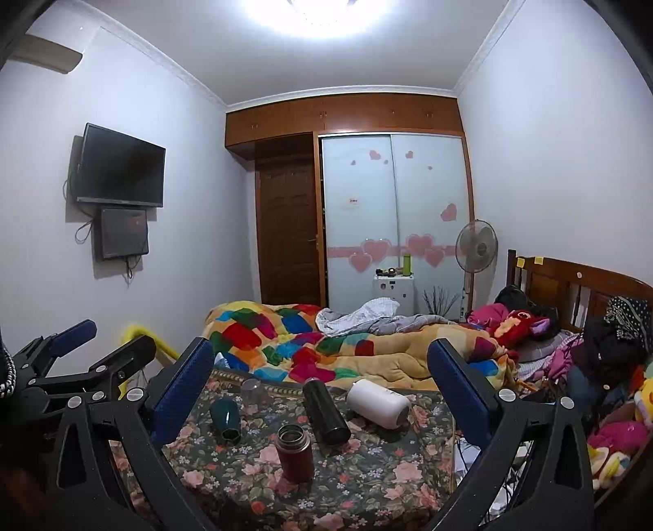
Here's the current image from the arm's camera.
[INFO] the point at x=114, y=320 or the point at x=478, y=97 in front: point at x=114, y=320
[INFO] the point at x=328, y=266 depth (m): 2.44
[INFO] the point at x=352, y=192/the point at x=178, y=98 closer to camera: point at x=178, y=98
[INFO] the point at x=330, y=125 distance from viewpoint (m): 2.21
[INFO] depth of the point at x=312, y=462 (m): 0.34
